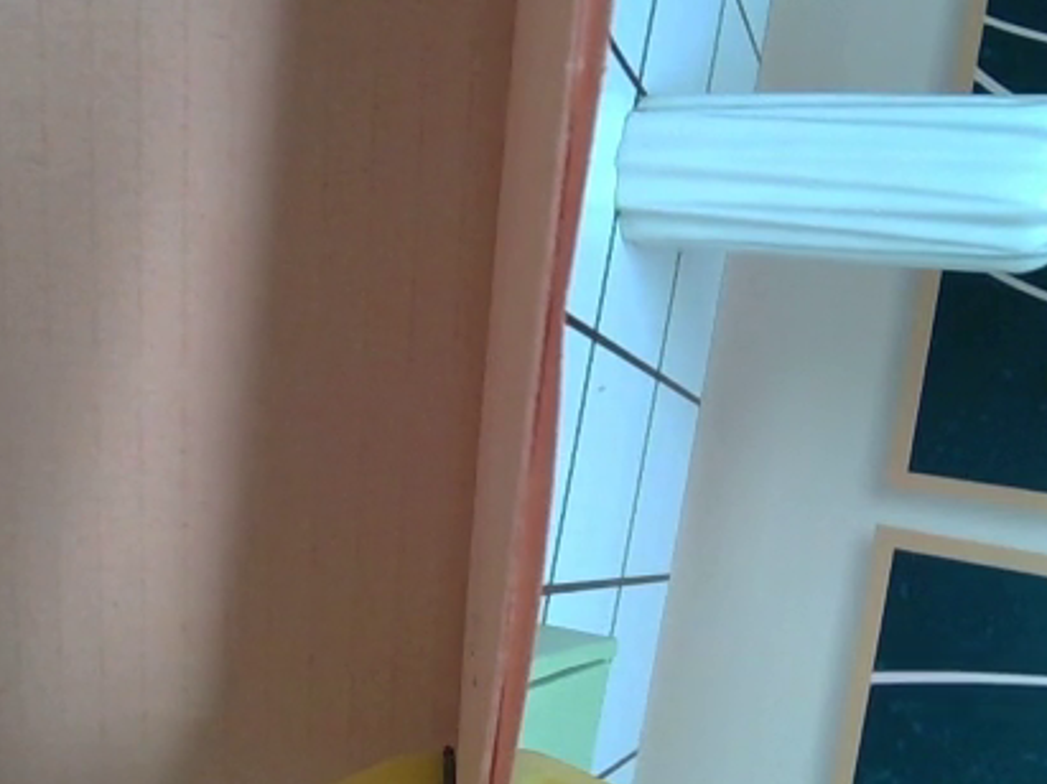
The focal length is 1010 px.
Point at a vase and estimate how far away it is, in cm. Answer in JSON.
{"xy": [961, 184], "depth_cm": 32.8}
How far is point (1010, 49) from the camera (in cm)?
55.5
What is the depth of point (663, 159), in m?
0.375
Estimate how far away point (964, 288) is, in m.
0.554
